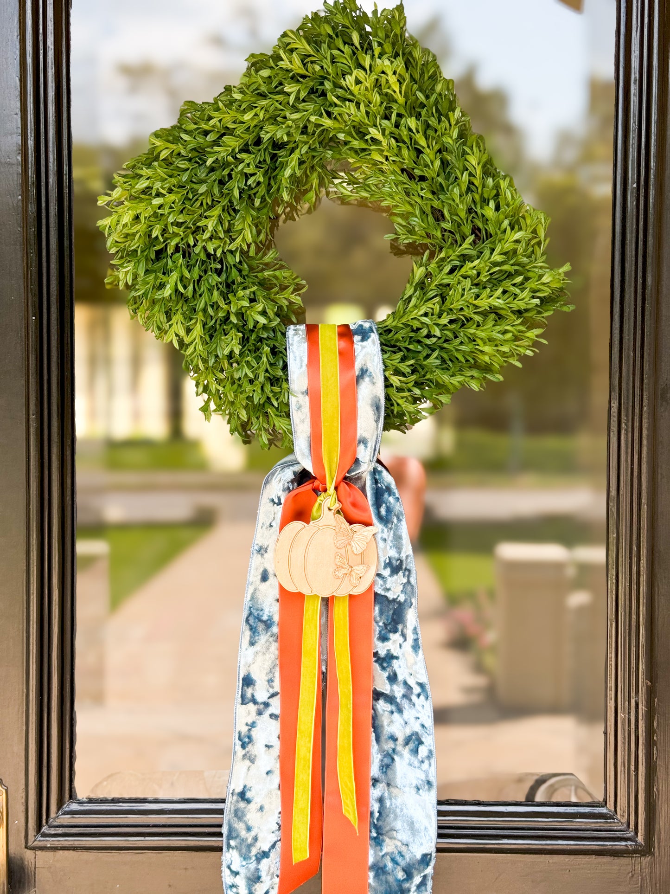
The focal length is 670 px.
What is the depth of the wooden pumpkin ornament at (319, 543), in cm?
70.9
